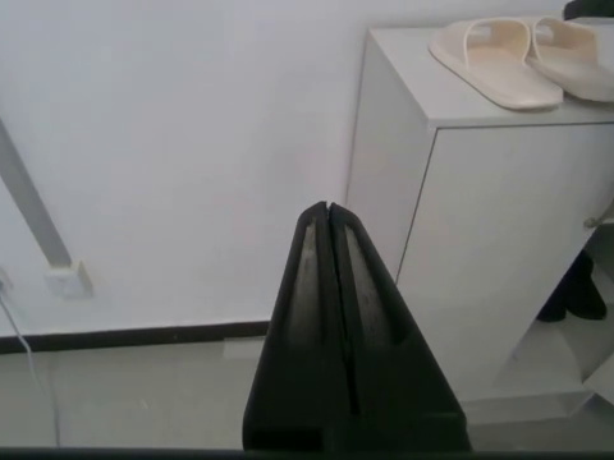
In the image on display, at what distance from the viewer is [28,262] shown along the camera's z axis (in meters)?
0.740

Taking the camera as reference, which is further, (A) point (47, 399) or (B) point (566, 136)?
(A) point (47, 399)

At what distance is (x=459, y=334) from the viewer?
1.999 feet

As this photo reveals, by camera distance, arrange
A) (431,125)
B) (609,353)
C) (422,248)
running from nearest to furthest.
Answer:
1. (431,125)
2. (422,248)
3. (609,353)

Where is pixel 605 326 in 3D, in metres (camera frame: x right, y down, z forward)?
(0.528, 0.171, 0.753)

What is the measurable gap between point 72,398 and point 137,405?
0.138 m

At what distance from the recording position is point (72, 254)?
0.742 meters

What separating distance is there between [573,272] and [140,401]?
2.843 feet

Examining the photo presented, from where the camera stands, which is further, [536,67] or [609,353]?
[609,353]

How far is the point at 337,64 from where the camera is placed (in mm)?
586

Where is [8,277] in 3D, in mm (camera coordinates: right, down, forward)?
(-559, 89, 760)

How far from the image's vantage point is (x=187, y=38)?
53.7 centimetres

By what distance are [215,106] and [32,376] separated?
72.5 centimetres

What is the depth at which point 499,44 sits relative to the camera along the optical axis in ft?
1.438

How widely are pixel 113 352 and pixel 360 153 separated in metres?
0.707

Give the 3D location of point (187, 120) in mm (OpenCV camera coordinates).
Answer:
(-176, -160, 608)

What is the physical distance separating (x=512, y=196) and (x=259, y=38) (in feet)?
1.203

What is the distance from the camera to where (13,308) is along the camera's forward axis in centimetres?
81.6

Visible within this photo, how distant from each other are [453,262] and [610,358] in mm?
477

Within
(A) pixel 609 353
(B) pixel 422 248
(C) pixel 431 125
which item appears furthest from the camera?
(A) pixel 609 353

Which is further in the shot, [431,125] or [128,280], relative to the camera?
[128,280]

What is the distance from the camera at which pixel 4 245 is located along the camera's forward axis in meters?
0.710

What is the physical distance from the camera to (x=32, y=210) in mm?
658
